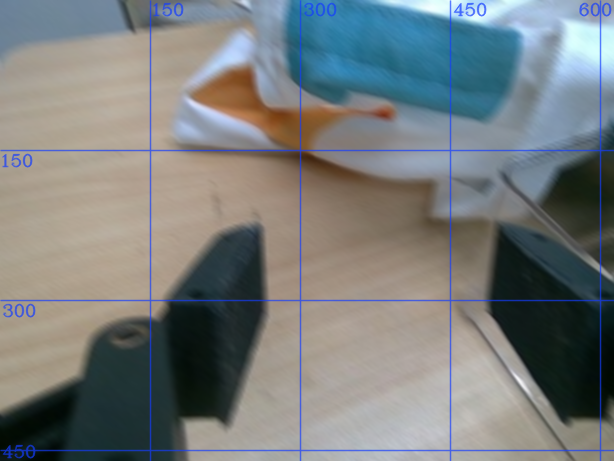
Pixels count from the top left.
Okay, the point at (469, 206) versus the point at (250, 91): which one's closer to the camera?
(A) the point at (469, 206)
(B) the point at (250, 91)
A
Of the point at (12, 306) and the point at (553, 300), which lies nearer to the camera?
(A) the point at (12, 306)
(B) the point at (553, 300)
B
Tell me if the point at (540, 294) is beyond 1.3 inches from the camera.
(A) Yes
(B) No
A
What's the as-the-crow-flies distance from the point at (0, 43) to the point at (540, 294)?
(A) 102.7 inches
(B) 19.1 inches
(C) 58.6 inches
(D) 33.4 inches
C
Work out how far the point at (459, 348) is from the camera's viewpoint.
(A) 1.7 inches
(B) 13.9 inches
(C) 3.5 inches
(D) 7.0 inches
D
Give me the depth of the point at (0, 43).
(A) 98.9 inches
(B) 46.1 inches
B
